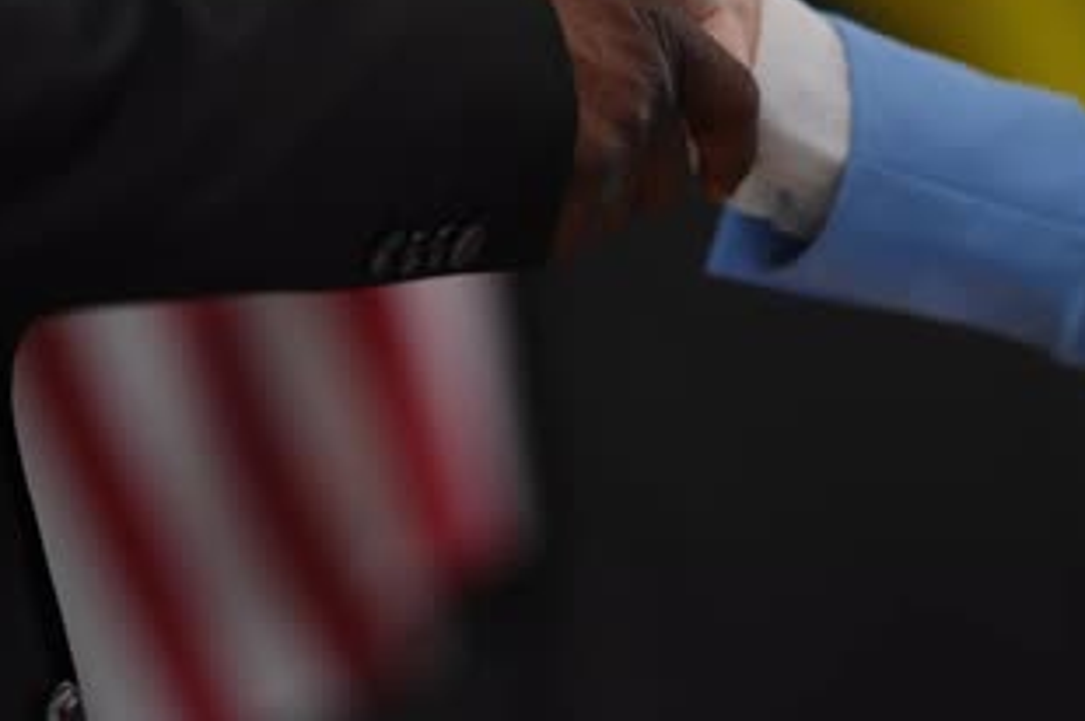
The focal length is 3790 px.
Question: What's the depth to the white shirt cuff seen at (796,117) (feet)? No need to be exact. Answer in a sentence.
Answer: It's roughly 4 feet from the lens.

Question: How much distance separates the camera from the spot at pixel (1083,236) (feet)? No need to be exact. Tell me briefly.
Answer: Maybe 5 feet.

Question: The spot at pixel (29,110) or the spot at pixel (799,204): which one is nearer the camera? Answer in a sentence.
Answer: The spot at pixel (29,110) is closest.

Question: What's the depth to the spot at pixel (103,103) (feet)? No need to be exact. Tell me briefly.
Answer: Close to 3 feet.

